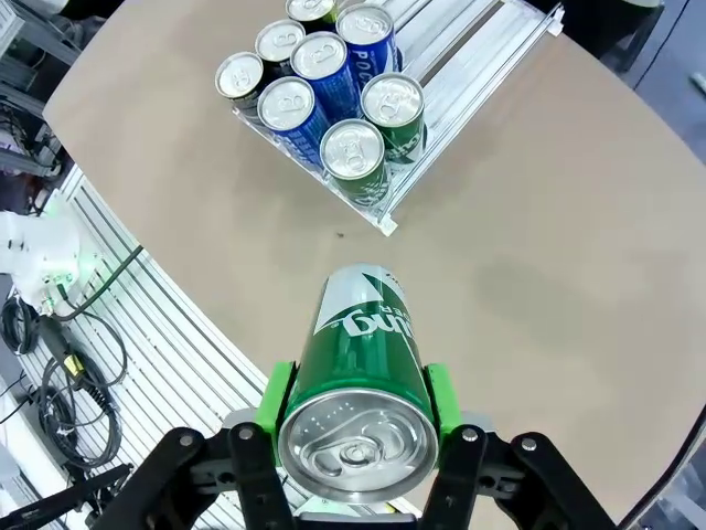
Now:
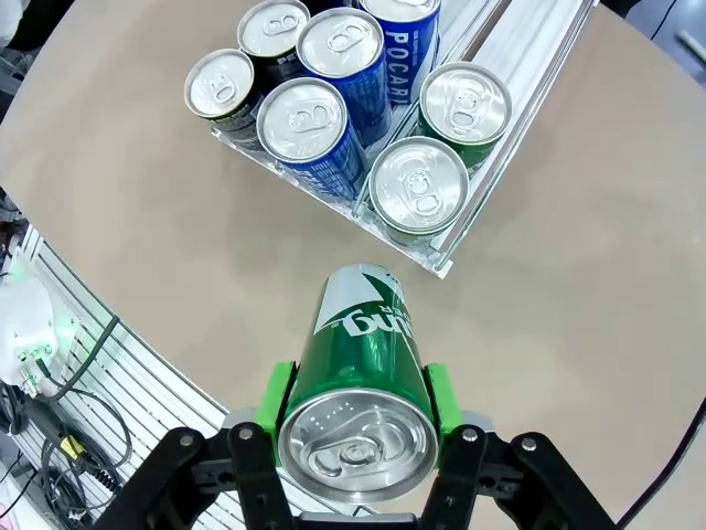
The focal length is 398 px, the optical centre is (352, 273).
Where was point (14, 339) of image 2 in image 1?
[43, 262]
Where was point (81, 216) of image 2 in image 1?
[121, 164]
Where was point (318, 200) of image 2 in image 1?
[303, 169]
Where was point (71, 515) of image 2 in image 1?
[59, 430]
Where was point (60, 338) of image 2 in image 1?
[81, 270]
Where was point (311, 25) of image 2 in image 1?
[302, 43]
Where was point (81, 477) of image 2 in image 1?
[75, 396]
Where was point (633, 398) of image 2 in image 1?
[548, 363]
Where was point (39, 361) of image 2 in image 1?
[59, 286]
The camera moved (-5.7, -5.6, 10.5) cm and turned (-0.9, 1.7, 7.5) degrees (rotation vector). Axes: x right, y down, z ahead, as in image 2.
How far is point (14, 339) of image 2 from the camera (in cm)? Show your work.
In image 1: (43, 262)
Lens distortion: too large to triangulate
Depth ≈ 45.4 cm
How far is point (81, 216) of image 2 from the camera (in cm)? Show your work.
In image 1: (121, 164)
Lens distortion: too large to triangulate
Depth ≈ 39.0 cm
